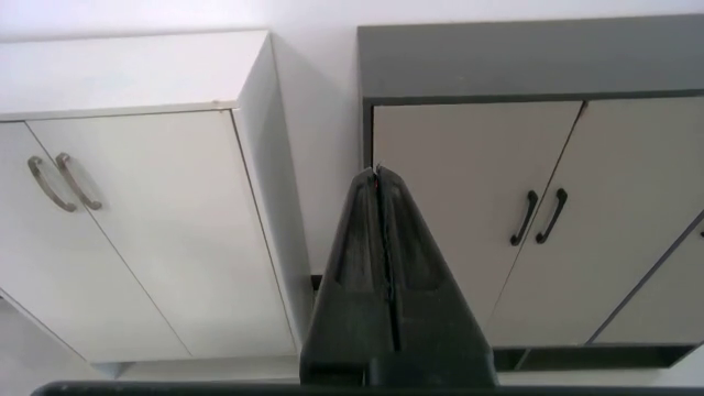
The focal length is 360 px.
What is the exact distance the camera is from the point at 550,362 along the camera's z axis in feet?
3.683

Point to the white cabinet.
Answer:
(143, 165)
